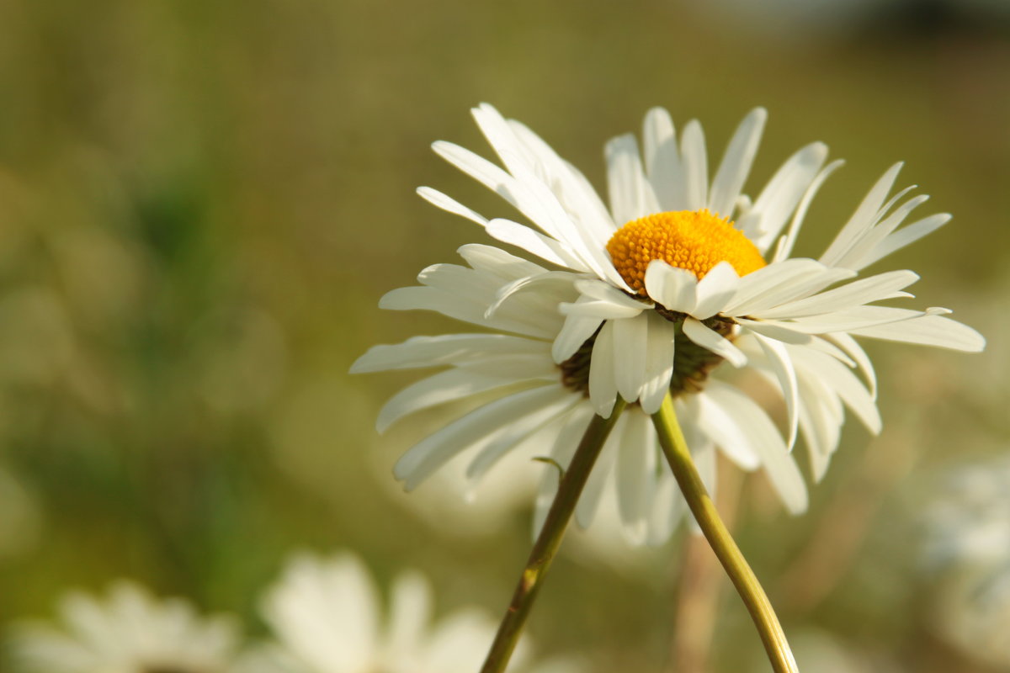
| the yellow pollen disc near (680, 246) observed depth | 4.8 in |
